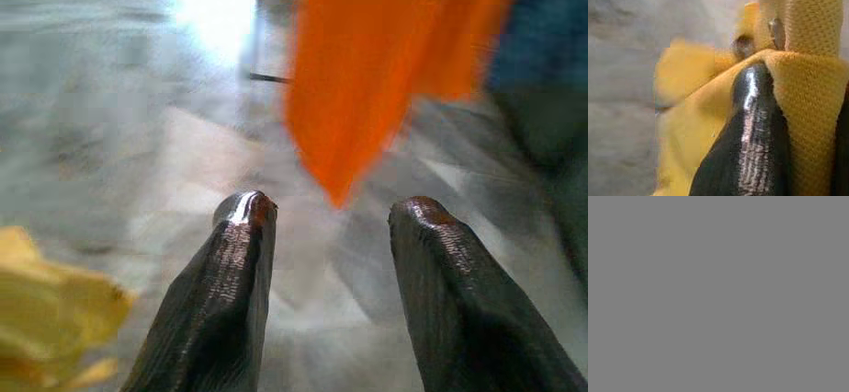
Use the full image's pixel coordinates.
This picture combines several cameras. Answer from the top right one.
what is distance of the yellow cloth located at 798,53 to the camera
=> Around 71 mm.
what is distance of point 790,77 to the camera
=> Around 70 mm.
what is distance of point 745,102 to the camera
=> Around 72 mm.
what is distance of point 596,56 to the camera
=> Around 872 mm.
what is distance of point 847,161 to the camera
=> Around 63 mm.
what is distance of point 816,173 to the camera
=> Around 71 mm.
